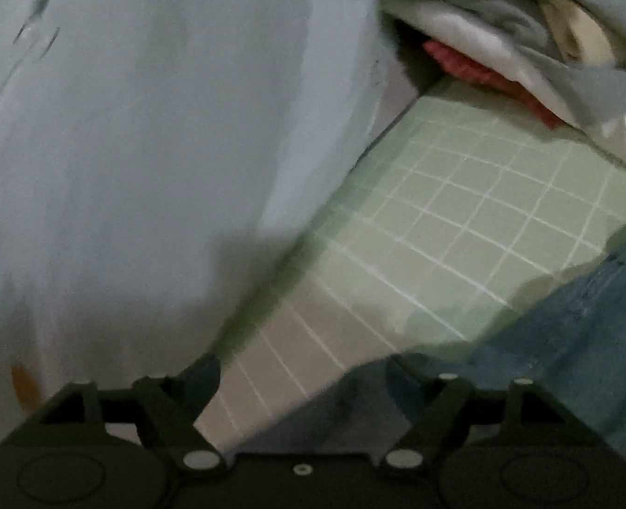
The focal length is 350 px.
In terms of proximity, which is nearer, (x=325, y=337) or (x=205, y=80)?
(x=205, y=80)

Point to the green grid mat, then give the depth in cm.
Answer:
[461, 213], 28.3 cm

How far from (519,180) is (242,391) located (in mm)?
319

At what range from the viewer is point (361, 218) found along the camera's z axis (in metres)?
0.348

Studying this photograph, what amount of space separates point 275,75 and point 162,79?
0.333 feet

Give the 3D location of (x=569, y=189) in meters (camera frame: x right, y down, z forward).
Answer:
(0.216, -0.058, 0.231)

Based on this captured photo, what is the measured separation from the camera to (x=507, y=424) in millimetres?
62

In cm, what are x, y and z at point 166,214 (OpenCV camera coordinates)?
(-11.7, -3.3, 26.0)

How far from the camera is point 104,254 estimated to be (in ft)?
0.764

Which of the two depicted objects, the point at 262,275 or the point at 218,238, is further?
the point at 262,275

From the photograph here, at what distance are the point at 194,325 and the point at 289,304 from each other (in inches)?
4.05

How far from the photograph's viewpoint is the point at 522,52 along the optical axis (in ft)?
0.855

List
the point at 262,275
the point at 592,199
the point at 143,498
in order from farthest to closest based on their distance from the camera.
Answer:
the point at 262,275 > the point at 592,199 > the point at 143,498

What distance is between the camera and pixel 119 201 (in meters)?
0.224

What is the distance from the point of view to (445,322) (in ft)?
0.784

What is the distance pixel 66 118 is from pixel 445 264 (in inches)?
11.73

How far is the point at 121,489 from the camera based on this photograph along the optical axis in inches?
1.58

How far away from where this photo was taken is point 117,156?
0.208m
